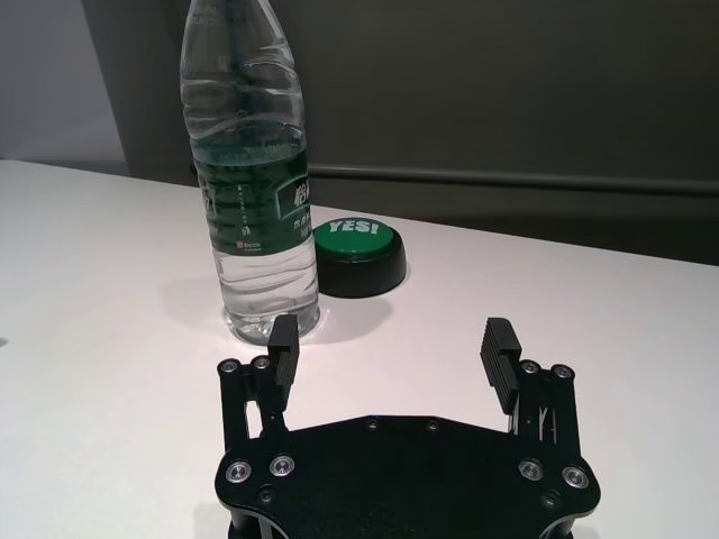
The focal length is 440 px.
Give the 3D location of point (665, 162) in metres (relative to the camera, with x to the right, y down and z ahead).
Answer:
(0.526, -0.195, 0.760)

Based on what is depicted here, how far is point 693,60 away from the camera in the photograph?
0.677 metres

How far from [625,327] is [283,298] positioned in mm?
235

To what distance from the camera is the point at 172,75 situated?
2.299 feet

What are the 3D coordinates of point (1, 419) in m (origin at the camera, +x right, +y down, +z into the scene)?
(-0.199, 0.080, 0.242)

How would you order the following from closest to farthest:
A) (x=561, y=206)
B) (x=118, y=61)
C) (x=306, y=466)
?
1. (x=306, y=466)
2. (x=118, y=61)
3. (x=561, y=206)

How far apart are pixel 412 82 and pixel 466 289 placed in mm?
584

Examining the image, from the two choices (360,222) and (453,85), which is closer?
(360,222)

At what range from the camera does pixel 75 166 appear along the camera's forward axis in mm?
650

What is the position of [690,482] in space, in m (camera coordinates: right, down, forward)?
(0.154, 0.098, 0.206)

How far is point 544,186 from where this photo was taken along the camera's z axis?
71.2cm

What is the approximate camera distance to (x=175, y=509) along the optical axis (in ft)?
0.647

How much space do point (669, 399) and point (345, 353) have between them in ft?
0.624

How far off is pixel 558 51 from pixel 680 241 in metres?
0.429

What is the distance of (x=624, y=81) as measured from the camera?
0.716 m

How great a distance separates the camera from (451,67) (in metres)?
0.776

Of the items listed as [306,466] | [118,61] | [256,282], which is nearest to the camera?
[306,466]

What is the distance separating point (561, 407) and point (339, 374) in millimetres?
159

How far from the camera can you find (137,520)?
0.193m

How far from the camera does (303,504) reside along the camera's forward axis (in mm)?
94

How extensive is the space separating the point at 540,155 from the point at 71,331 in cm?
77.9

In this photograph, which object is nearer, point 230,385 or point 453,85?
point 230,385

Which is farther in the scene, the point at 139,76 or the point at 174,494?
the point at 139,76
